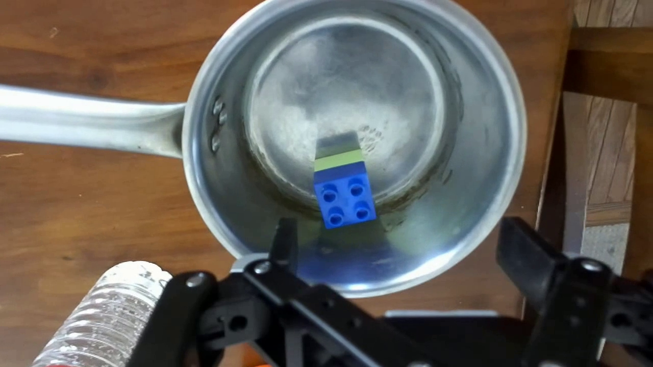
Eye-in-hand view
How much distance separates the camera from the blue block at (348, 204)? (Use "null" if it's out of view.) I'd say 210 mm.
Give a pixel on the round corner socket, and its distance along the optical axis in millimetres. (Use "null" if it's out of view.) null
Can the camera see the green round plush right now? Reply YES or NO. NO
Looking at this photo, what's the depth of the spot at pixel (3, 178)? 258 mm or so.
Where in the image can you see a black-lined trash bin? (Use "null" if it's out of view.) null
